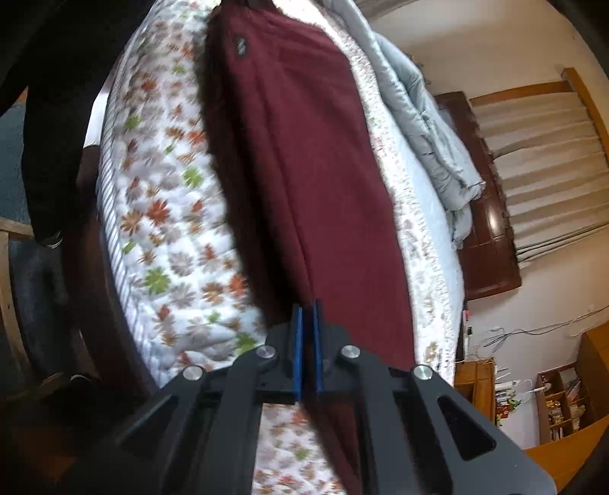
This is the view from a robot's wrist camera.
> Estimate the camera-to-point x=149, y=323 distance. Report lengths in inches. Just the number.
3.5
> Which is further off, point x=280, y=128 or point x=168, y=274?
point x=280, y=128
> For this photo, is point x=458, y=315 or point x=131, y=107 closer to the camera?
point x=131, y=107
